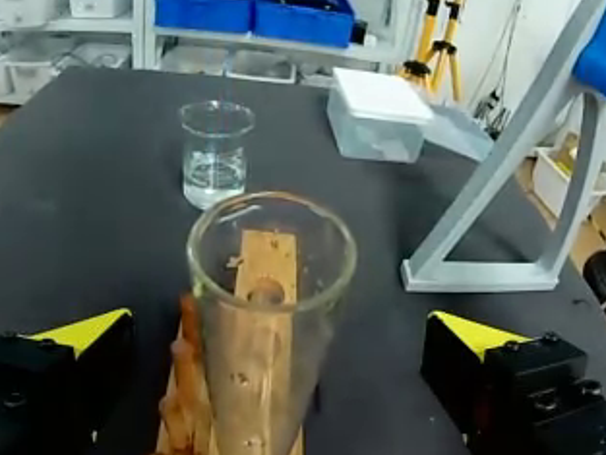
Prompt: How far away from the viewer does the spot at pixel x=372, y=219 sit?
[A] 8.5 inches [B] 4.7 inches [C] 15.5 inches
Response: C

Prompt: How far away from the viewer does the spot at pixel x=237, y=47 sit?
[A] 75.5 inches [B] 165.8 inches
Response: A

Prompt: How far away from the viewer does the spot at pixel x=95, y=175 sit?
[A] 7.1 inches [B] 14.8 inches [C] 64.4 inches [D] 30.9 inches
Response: B

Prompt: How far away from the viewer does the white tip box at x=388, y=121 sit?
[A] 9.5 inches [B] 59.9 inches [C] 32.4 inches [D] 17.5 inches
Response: D

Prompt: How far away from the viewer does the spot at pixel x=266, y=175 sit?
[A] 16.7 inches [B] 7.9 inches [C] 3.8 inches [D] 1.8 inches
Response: A

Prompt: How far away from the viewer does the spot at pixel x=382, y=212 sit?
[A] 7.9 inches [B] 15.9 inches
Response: B

